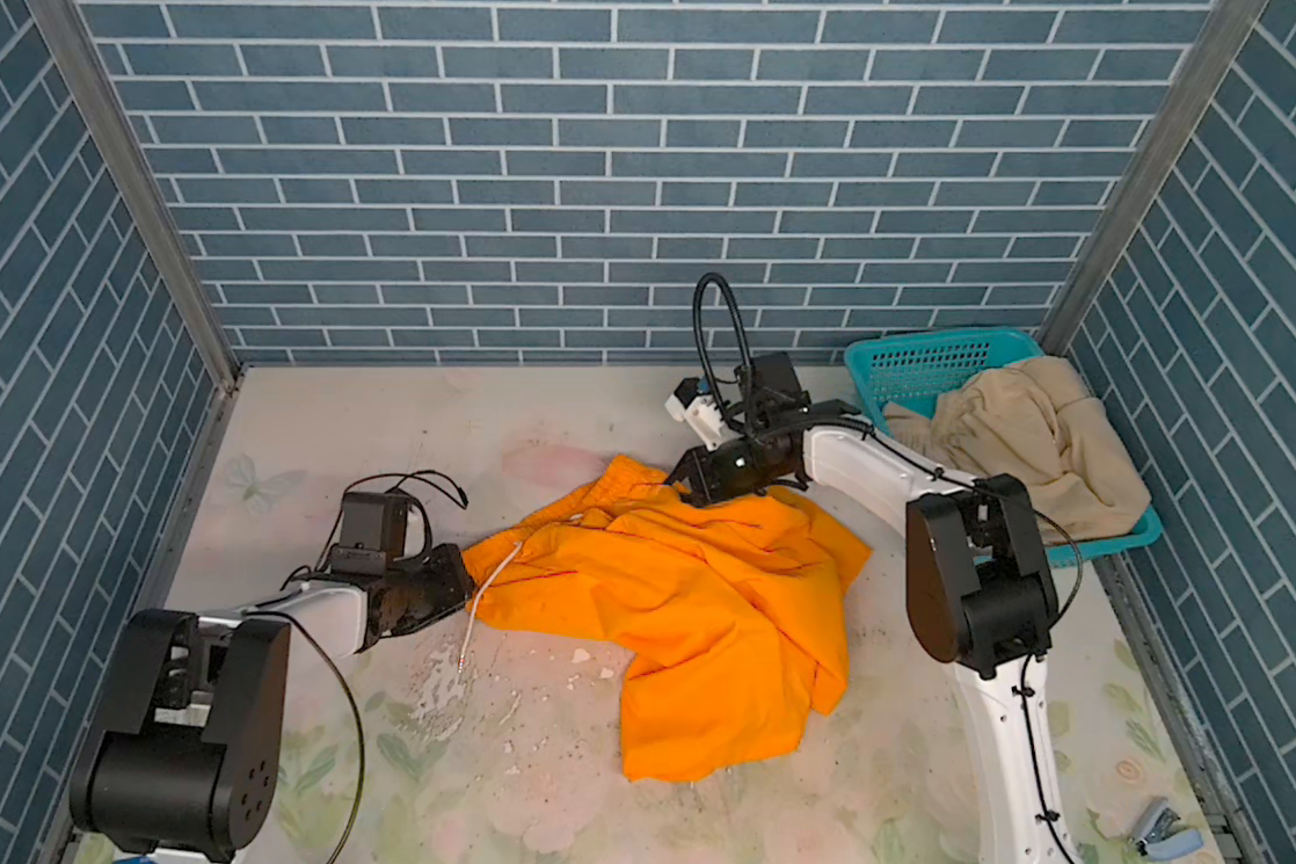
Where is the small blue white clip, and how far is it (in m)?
(1165, 839), 0.809 m
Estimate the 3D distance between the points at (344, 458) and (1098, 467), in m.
0.928
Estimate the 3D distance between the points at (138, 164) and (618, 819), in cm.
92.1
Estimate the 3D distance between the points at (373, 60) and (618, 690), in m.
0.739
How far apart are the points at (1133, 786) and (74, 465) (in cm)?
115.9
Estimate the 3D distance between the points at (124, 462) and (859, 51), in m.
0.972
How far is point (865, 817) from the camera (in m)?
0.847
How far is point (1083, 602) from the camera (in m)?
1.003
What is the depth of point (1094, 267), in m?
1.123
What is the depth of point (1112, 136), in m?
1.008
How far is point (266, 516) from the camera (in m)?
1.087
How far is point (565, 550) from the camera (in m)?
0.954
